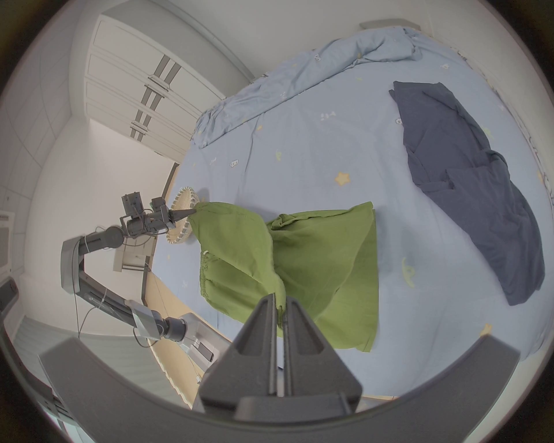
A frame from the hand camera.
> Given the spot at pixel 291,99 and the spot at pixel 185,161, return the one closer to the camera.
The spot at pixel 291,99 is closest.
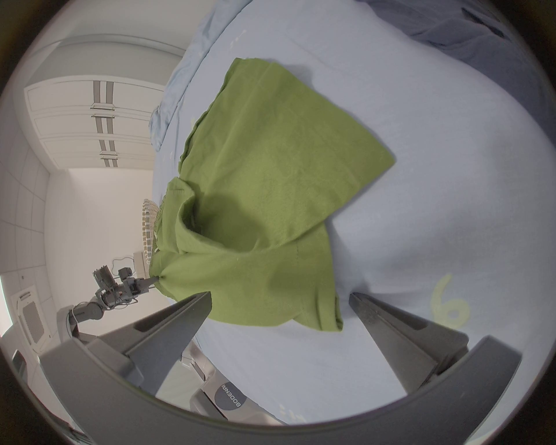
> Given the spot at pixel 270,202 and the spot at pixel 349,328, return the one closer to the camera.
The spot at pixel 349,328 is closest.
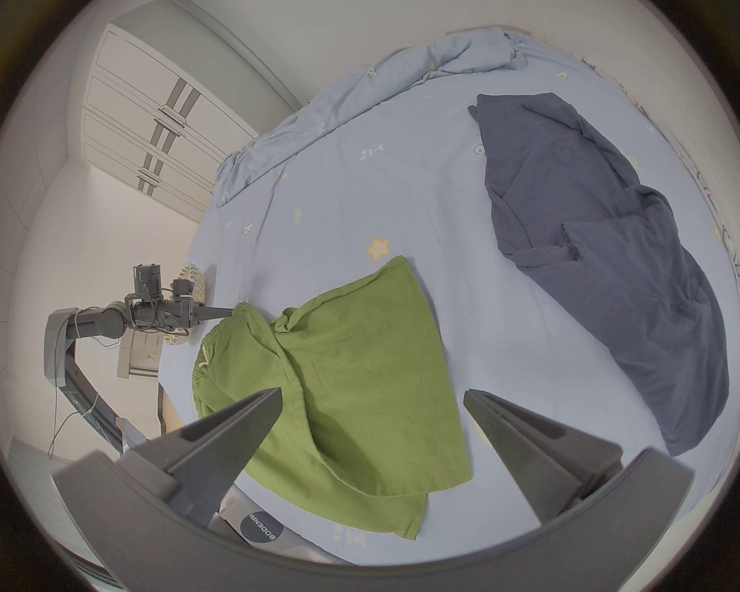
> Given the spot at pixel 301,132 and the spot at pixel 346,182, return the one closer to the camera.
The spot at pixel 346,182 is closest.
